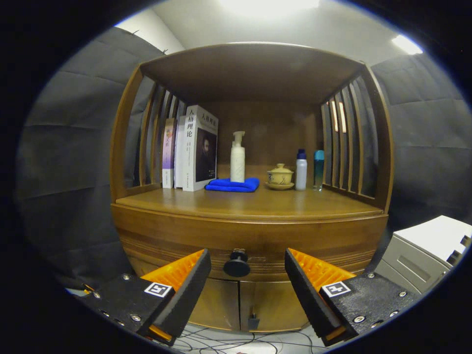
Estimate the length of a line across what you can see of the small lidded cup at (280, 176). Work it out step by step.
Real size ≈ 7.3 cm
Endpoints: (268, 176), (292, 176)
Size in pixels = 292 − 268 = 24 px
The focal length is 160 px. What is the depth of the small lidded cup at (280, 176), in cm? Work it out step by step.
Distance from the camera = focal length × real size ÷ size in pixels = 160 × 7.3 ÷ 24 = 48.7 cm
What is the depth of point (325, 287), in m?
0.06
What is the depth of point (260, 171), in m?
0.59
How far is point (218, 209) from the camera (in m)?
0.26
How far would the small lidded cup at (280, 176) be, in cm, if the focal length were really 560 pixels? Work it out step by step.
Distance from the camera = focal length × real size ÷ size in pixels = 560 × 7.3 ÷ 24 = 170.3 cm
